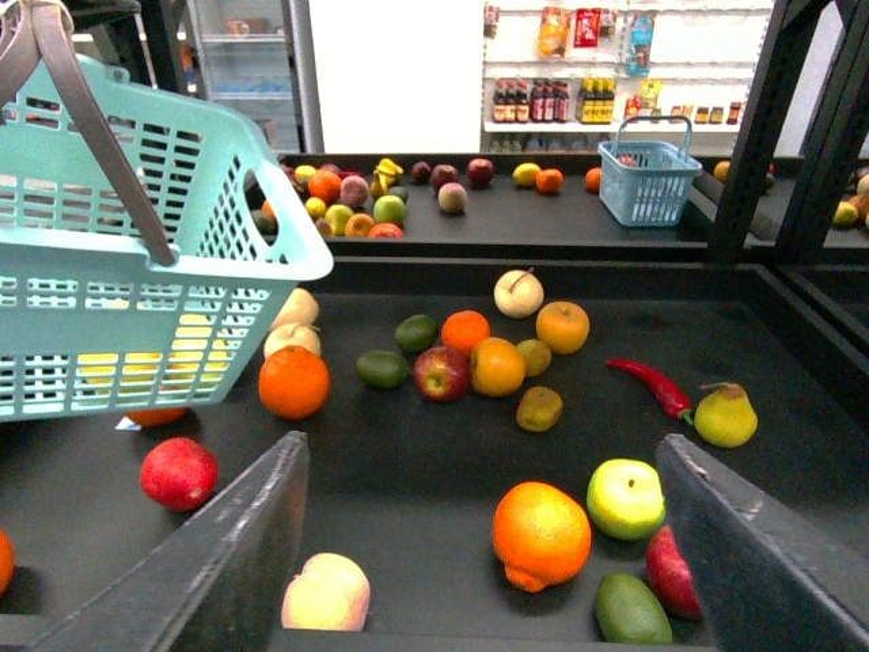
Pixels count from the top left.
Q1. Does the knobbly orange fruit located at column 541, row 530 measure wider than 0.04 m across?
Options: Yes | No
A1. Yes

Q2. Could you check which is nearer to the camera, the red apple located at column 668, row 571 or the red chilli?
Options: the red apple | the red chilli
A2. the red apple

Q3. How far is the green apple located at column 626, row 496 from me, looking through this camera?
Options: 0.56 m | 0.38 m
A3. 0.56 m

